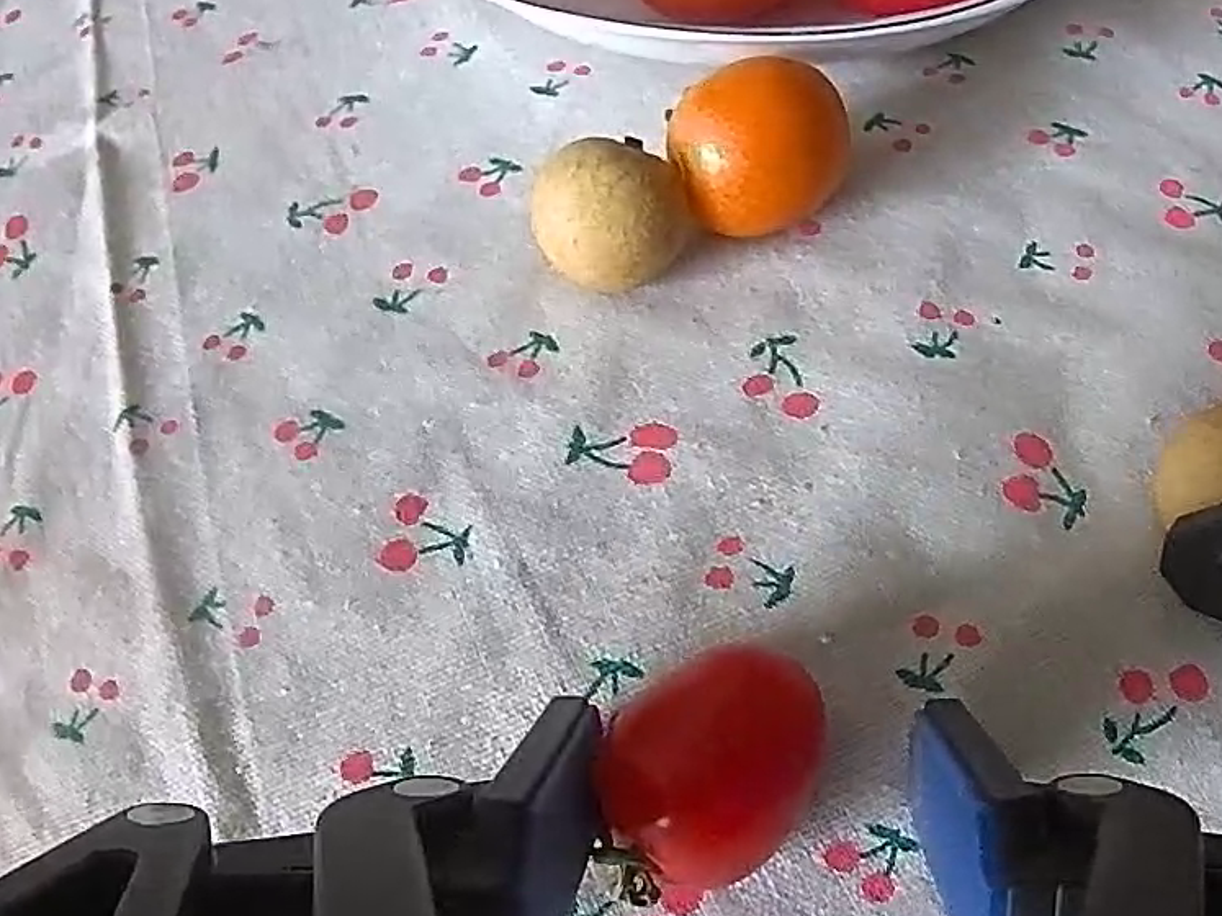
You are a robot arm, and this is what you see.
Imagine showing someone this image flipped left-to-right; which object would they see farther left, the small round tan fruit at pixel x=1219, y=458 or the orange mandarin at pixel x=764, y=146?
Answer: The small round tan fruit.
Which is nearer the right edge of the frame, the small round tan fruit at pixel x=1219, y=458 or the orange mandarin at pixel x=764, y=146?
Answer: The small round tan fruit.
